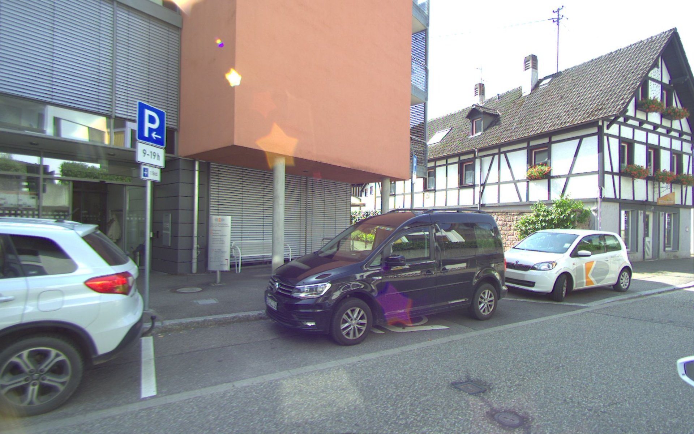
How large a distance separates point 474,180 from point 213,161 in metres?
13.5

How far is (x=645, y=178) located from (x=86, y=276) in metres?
19.3

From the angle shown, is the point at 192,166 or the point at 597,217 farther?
the point at 597,217

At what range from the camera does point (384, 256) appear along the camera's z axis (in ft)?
16.3

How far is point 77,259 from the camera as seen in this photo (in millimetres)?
3252

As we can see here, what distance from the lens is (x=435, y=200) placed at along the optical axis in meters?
21.3

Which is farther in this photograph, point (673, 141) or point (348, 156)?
point (673, 141)

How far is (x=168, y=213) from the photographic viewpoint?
9.43 m

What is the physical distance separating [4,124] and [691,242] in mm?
28817

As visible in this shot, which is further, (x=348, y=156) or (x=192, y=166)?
(x=348, y=156)

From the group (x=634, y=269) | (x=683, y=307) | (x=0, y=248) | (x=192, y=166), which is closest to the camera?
(x=0, y=248)

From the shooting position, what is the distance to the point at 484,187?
1815 centimetres

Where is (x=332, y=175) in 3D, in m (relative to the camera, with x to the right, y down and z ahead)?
(-0.61, -1.52, 12.69)

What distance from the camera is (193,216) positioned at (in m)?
9.45

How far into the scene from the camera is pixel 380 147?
38.8 ft

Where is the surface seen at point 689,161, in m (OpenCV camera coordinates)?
(18.98, -3.13, 19.85)

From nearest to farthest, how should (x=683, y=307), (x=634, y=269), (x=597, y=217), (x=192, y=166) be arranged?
(x=683, y=307) < (x=192, y=166) < (x=634, y=269) < (x=597, y=217)

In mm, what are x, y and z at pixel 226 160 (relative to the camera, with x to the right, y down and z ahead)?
(-3417, -1582, 9854)

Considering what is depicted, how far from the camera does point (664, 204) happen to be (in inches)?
632

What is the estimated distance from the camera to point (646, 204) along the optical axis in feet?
50.0

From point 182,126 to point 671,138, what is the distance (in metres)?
20.3

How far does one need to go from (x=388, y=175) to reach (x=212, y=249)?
6.72 metres

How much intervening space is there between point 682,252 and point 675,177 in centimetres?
383
